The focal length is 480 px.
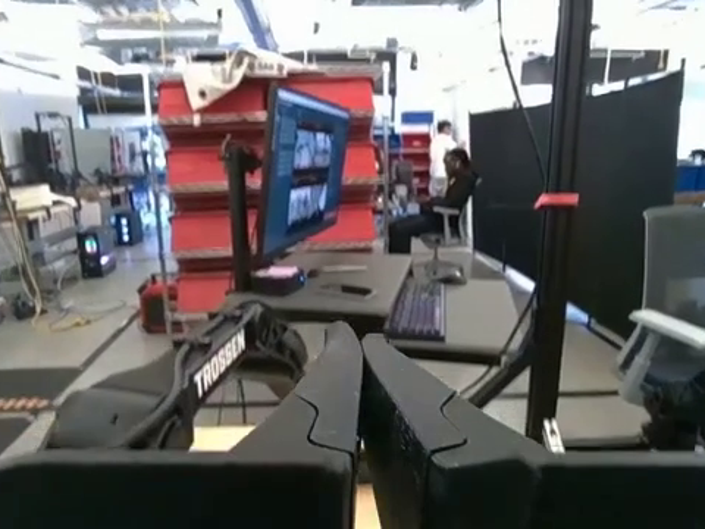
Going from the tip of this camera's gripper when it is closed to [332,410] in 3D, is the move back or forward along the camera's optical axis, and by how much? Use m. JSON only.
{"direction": "back", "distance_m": 0.042}

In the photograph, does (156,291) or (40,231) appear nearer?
(156,291)

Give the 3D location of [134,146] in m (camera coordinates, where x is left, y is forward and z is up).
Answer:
(2.362, 5.010, 1.278)

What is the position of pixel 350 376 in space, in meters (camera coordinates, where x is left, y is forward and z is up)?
(0.001, 0.081, -0.019)

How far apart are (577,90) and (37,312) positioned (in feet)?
13.15

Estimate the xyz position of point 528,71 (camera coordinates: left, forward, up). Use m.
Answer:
(-1.660, 4.643, 1.837)

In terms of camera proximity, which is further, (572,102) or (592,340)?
(592,340)

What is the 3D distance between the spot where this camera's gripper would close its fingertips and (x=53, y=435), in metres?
0.24

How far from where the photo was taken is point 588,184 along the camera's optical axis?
10.684 feet

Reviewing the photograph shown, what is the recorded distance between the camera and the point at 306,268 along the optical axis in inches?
59.37

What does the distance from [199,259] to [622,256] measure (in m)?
2.47

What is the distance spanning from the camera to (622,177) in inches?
116.97

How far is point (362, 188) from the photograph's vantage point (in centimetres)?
243.4

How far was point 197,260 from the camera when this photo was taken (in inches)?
95.55

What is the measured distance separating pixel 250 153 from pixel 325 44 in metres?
3.74

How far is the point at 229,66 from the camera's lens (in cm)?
213.0

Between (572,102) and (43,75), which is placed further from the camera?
(43,75)

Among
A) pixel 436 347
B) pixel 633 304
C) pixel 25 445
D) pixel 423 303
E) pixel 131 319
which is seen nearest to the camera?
pixel 436 347

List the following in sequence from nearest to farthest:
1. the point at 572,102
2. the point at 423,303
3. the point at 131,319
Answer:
the point at 572,102 → the point at 423,303 → the point at 131,319

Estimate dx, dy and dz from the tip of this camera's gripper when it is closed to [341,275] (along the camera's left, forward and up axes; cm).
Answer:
(3.9, 133.1, -1.3)

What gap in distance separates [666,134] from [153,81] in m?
2.70

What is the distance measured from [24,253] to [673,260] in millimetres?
4197

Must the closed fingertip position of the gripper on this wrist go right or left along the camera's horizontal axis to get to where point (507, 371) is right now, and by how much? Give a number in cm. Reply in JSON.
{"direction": "right", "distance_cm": 23.7}

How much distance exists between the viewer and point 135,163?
5.07 meters

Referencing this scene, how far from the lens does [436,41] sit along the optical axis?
4690 millimetres

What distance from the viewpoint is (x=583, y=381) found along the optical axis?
2623mm

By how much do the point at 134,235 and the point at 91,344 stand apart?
2486 millimetres
